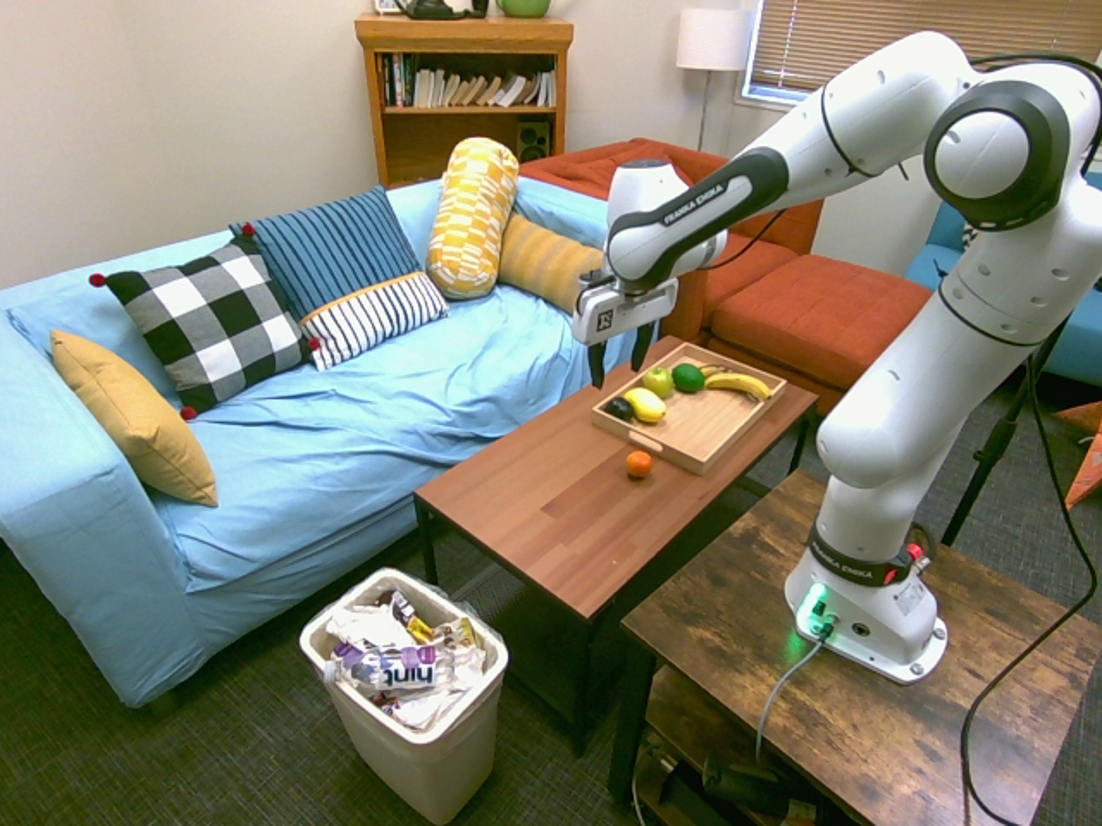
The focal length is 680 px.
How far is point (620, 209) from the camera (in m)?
0.945
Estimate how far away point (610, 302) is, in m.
1.009
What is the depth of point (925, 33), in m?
0.636
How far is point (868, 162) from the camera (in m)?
0.703
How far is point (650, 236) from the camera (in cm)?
83.2
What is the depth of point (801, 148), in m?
0.716
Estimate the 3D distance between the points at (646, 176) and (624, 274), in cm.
15.1
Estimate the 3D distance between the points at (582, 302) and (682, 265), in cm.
17.0
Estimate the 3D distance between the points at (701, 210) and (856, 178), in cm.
16.3
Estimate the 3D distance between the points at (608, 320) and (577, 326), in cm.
5.0
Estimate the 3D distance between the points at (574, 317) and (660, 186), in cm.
22.0
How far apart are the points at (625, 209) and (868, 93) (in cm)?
34.8
